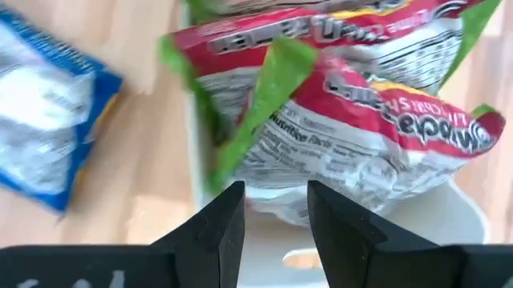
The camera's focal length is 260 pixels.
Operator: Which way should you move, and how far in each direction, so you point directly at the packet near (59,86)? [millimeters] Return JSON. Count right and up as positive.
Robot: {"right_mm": -132, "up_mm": 33}
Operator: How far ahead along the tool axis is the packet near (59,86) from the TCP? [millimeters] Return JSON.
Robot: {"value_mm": 67}
